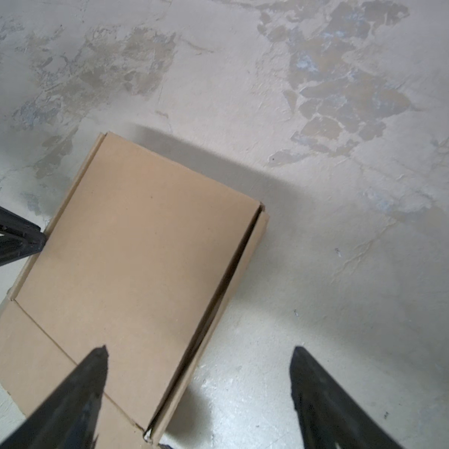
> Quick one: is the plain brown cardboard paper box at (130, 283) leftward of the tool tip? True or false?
true
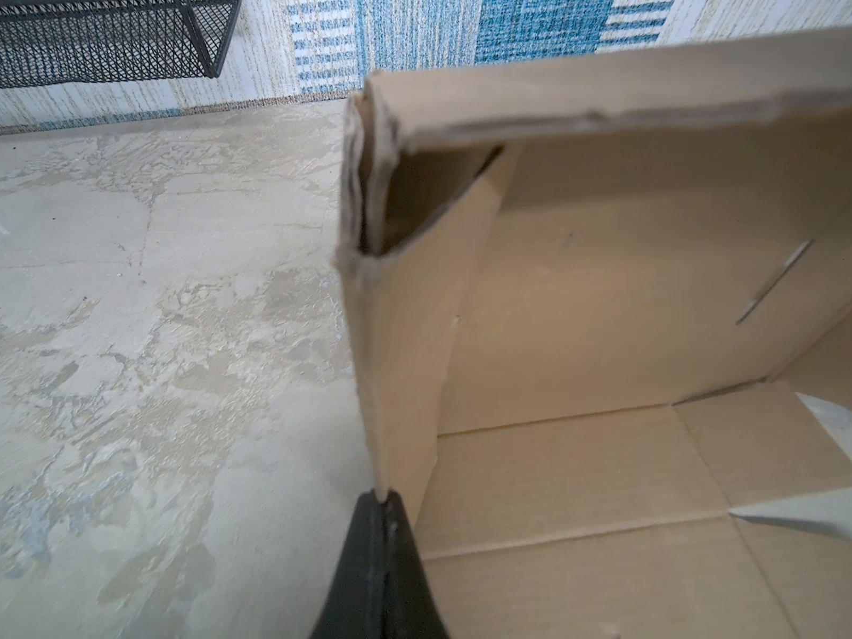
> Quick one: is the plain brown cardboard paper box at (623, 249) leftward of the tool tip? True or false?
false
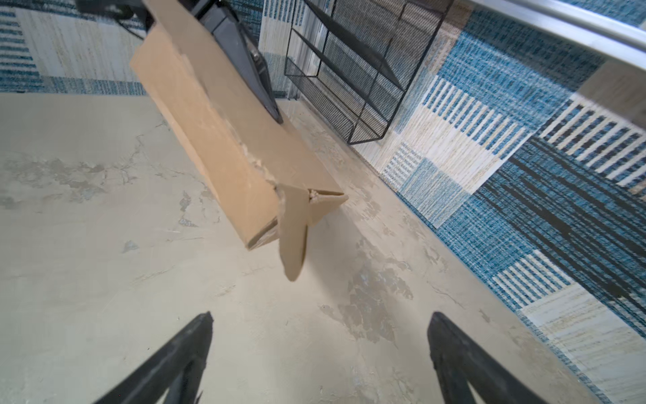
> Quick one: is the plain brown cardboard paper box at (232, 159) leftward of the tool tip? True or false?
true
